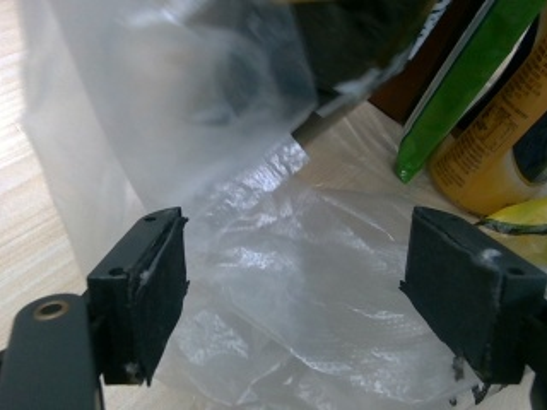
Checking: how far is the surface at (532, 57) from my camera right now?
Roughly 0.168m from the viewpoint.
Need depth of the surface at (35, 241) from the camera.
It's 0.174m away.
Depth of the surface at (494, 91) from the viewer?
About 0.192m from the camera.
I'm wondering how far the surface at (335, 192) is from the surface at (35, 241).
~0.159m
